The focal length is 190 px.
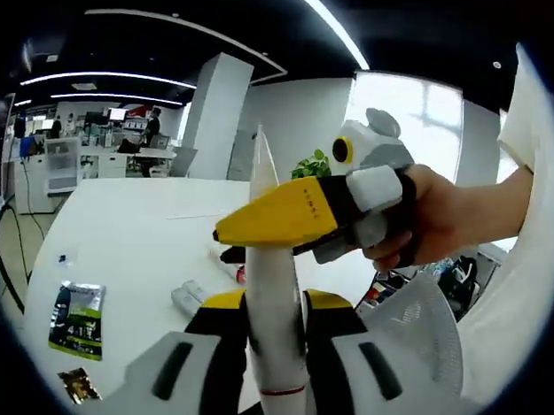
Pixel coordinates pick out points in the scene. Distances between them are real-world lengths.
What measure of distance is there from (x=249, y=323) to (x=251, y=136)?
3.640 meters

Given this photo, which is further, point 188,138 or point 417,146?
point 188,138

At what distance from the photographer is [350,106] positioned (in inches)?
90.63

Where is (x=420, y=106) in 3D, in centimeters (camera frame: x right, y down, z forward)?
(188.6, -132.5, 163.4)

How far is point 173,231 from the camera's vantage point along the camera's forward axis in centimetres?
48.3

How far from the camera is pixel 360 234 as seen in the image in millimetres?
101

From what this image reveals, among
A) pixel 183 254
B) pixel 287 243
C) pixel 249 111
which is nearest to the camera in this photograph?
pixel 287 243

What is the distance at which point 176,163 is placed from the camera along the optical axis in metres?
2.116

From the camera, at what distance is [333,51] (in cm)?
195.2

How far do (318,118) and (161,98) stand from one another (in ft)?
16.262

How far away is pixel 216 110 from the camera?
2602mm

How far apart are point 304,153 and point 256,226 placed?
2.888 m

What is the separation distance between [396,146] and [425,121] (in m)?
2.567

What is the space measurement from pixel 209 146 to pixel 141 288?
2888 millimetres

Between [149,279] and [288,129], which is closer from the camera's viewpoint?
[149,279]

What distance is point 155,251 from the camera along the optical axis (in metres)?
0.369

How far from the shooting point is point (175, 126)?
4884 millimetres

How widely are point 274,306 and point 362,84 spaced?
10.011 ft

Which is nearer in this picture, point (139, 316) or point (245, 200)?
point (139, 316)

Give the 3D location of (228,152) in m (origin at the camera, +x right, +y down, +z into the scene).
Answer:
(-0.844, -0.949, 3.063)

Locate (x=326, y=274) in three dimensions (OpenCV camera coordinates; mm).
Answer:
(134, 182, 471)

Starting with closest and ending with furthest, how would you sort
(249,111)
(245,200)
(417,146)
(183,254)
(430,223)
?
(430,223) → (183,254) → (245,200) → (417,146) → (249,111)

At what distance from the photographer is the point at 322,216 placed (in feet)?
0.261
